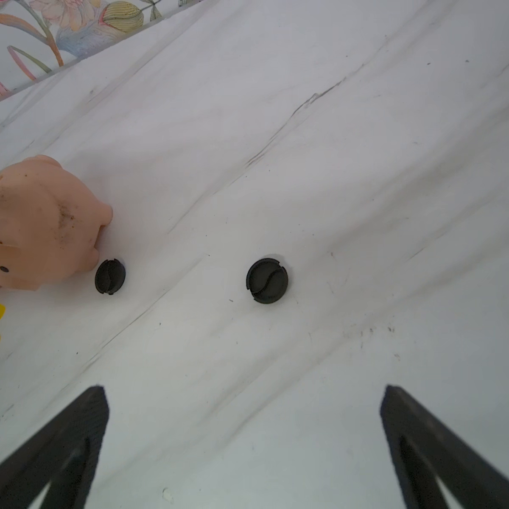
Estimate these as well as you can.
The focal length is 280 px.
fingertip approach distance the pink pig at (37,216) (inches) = 7
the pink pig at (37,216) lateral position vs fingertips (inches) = left: 7
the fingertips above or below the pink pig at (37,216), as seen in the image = below
